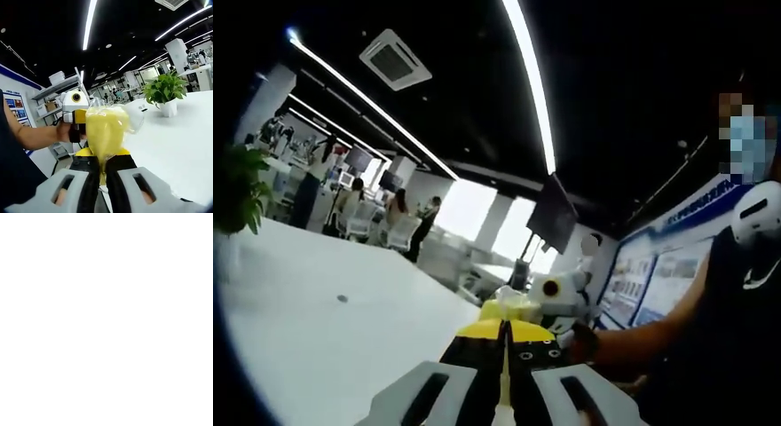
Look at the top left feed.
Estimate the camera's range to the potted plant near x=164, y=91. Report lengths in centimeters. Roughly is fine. 51 cm, roughly.
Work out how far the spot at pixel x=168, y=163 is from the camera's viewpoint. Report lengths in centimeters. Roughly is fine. Roughly 26 cm from the viewpoint.
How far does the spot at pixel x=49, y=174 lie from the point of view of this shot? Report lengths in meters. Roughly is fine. Somewhere near 1.34 m.
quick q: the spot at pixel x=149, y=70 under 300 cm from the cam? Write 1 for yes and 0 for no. 0
